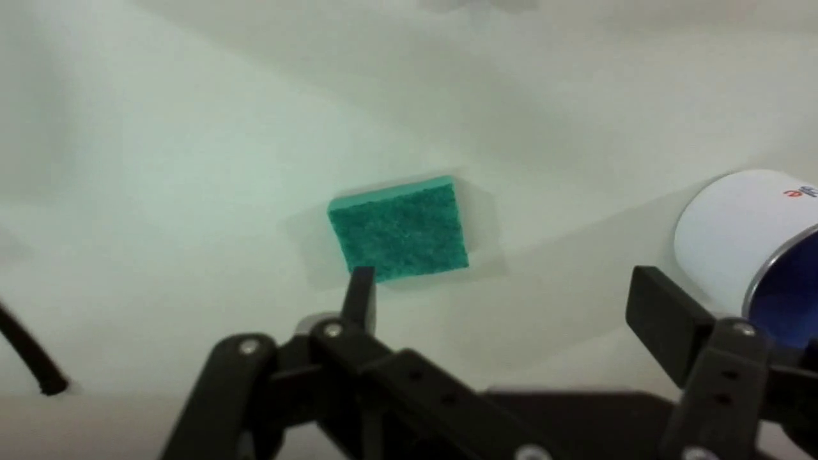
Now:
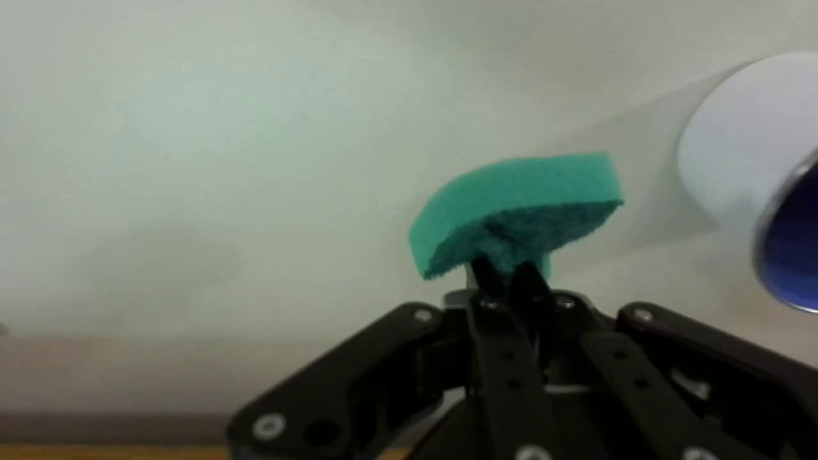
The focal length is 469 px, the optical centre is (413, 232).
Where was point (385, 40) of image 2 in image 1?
[450, 156]
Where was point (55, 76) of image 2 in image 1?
[184, 178]
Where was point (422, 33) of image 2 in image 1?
[479, 151]
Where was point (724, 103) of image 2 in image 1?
[707, 204]
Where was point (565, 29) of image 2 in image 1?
[587, 150]
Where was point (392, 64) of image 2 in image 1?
[455, 172]
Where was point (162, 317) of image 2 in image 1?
hidden
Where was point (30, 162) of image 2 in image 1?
[146, 245]
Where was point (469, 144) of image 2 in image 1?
[511, 233]
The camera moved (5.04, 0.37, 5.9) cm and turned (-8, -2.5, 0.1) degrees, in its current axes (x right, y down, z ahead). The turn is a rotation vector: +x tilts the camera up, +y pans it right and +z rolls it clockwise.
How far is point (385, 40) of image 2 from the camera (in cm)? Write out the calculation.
In image 1: (450, 156)
Lens distortion: small
With the camera's turn undone = (450, 156) rotated by (8, 2.5, -0.1) degrees = (472, 86)
Disparity in x = 472 - 385 = 87 px
Pixels from centre = 472 - 413 = 59 px
Depth = (focal length * move right - pixels from centre * move ahead) / disparity = (469 * 5.04 - 59 * 5.9) / 87 = (2363.76 - 348.1) / 87 = 2015.66 / 87 = 23.2 cm
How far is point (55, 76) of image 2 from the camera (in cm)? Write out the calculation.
In image 1: (184, 178)
Lens distortion: small
With the camera's turn undone = (184, 178) rotated by (8, 2.5, -0.1) degrees = (203, 112)
Disparity in x = 203 - 55 = 148 px
Pixels from centre = 203 - 413 = -210 px
Depth = (focal length * move right - pixels from centre * move ahead) / disparity = (469 * 5.04 - (-210) * 5.9) / 148 = (2363.76 - (-1239)) / 148 = 3602.76 / 148 = 24.3 cm
